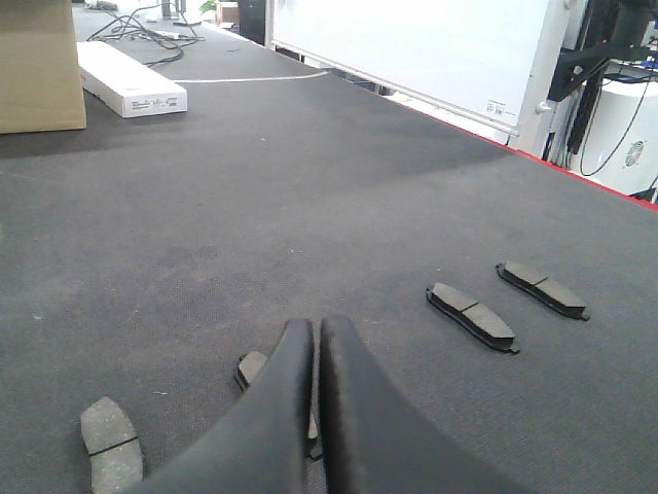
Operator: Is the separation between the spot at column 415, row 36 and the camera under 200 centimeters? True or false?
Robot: true
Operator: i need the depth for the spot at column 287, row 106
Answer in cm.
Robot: 121
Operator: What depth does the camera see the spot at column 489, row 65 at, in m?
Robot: 1.11
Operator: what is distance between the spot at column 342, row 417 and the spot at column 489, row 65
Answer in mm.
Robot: 1158
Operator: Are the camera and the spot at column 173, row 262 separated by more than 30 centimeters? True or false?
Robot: true
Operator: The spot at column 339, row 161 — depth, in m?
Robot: 0.92
